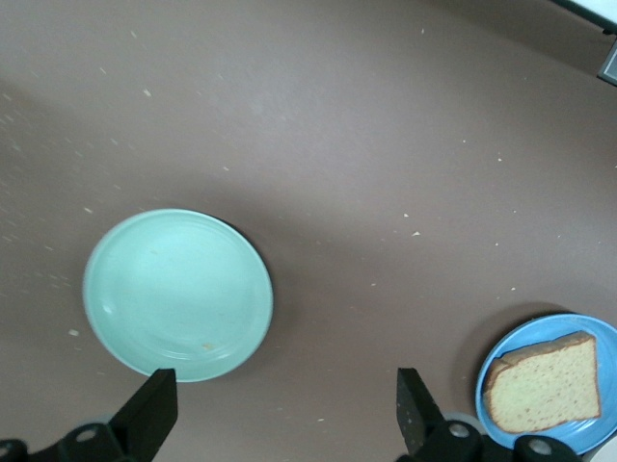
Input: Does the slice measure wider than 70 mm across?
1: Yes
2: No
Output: 1
